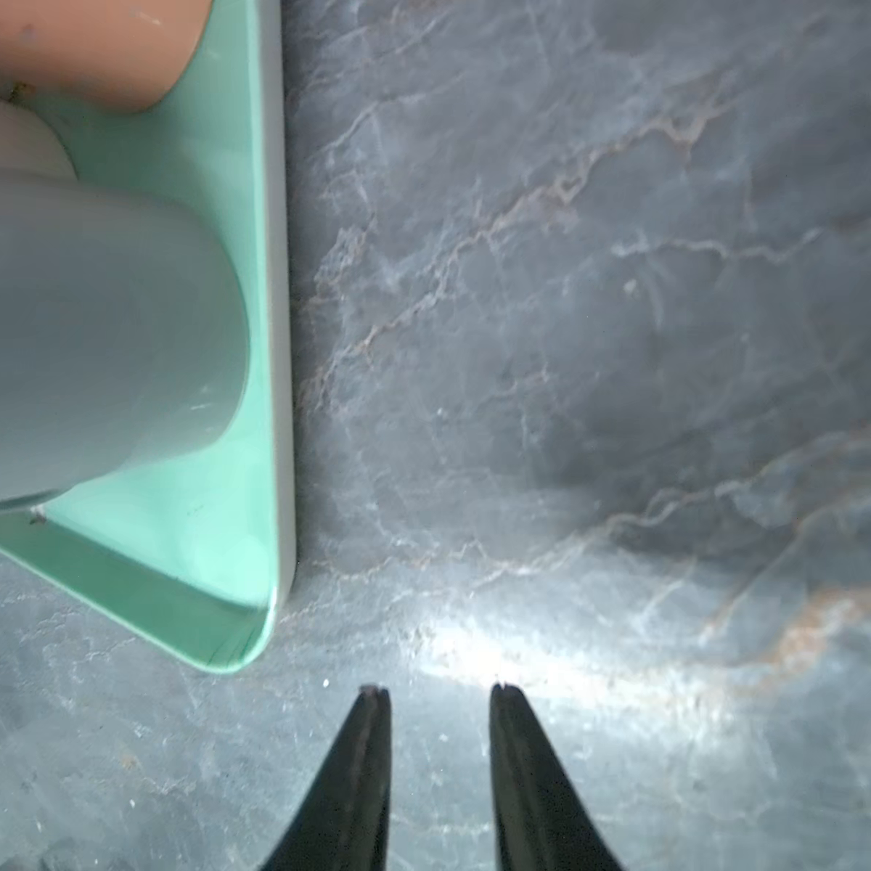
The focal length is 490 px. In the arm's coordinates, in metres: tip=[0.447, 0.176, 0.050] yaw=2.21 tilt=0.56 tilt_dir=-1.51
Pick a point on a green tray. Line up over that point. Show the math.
Green tray: pixel (166, 542)
Spot straight below the gripper: (512, 613)
Offset right in the picture ≈ -0.144 m
Offset up in the picture ≈ -0.008 m (measured in the arm's xy plane; from this camera angle, the point appears above the landing spot)
Picture right, in the arm's axes = (cos(yaw), sin(yaw)) = (cos(2.21), sin(2.21)) = (-0.597, 0.803)
Picture up, in the arm's axes = (-sin(yaw), cos(yaw)) = (-0.803, -0.597)
Move = offset right × picture right + offset up × picture up = -0.144 × (-0.597, 0.803) + (-0.008) × (-0.803, -0.597) = (0.092, -0.111) m
New position = tip + move = (0.447, 0.176) + (0.092, -0.111) = (0.539, 0.065) m
Length of the move = √(0.092² + (-0.111)²) = 0.144 m
Already lined up (within 0.02 m)? 0.144 ≥ 0.02, so no
